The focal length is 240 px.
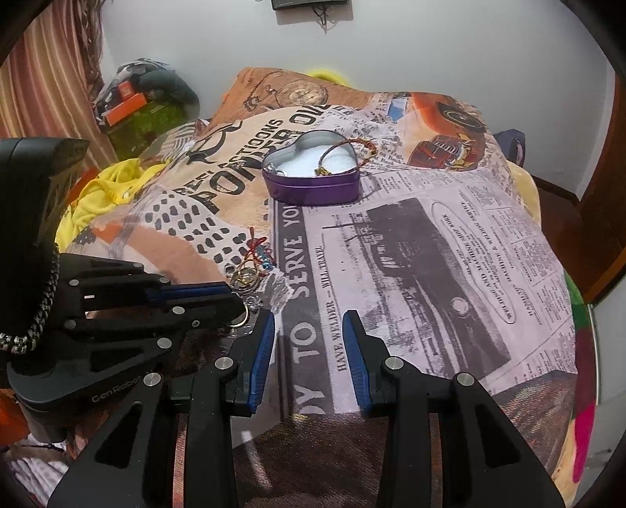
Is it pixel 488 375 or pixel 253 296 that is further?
pixel 253 296

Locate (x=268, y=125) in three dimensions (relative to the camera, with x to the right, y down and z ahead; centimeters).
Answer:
(-5.6, -20.6, 33.2)

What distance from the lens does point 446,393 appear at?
62 mm

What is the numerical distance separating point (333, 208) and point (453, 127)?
45.7 centimetres

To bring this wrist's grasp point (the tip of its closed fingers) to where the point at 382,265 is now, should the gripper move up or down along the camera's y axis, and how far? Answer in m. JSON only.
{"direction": "up", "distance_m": 0.031}

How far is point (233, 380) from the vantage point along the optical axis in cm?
7.3

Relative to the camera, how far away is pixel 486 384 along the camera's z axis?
93 mm

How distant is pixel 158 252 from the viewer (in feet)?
0.56

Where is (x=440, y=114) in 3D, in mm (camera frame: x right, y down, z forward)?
(343, -364, 459)

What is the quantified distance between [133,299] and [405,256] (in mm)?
190

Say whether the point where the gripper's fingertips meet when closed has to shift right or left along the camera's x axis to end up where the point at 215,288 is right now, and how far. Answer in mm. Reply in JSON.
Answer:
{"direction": "left", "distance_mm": 60}

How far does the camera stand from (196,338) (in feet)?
0.45

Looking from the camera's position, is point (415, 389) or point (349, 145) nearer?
point (415, 389)

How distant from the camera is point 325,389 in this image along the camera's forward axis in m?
0.12

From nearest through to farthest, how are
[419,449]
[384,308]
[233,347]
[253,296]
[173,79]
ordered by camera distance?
[419,449] < [233,347] < [384,308] < [253,296] < [173,79]

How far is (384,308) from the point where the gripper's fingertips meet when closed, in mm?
50

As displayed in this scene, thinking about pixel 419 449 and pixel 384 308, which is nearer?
pixel 419 449

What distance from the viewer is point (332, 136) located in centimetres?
25.7

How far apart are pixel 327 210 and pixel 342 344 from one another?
13.2 cm

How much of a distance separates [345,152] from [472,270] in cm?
17.4

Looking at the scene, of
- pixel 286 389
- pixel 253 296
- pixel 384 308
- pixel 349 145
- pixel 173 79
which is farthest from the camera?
pixel 173 79

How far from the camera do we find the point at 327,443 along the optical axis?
92mm

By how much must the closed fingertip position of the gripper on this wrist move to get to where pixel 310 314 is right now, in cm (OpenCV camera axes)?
(0.2, -0.1, 2.0)

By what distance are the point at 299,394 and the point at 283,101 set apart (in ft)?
1.96

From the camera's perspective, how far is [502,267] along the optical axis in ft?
0.49

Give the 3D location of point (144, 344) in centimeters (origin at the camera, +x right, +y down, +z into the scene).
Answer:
(-7.0, 3.8, 8.4)

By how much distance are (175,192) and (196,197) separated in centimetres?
3.0
